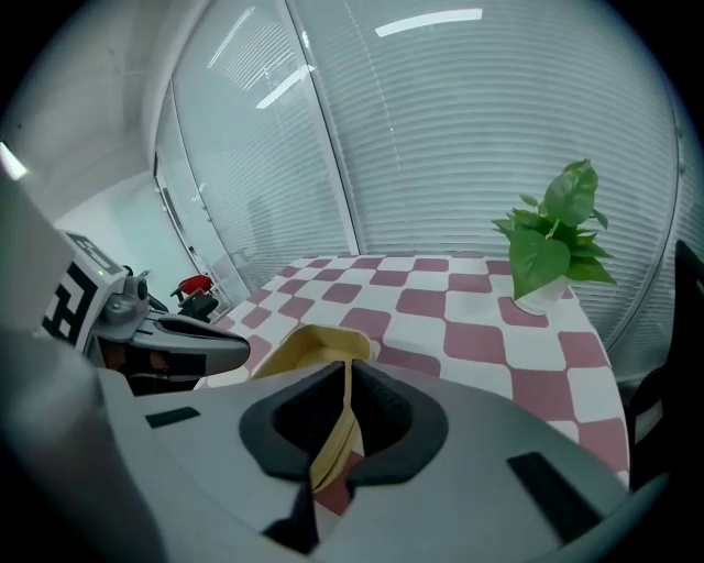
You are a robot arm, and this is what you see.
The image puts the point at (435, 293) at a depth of 11.5 inches.
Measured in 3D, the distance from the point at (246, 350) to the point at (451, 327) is 10.3 inches.
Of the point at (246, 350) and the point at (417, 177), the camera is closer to the point at (246, 350).
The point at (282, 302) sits 15.7 inches from the camera.
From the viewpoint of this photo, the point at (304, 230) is 24.7 inches away.
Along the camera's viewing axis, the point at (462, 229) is 14.5 inches out.
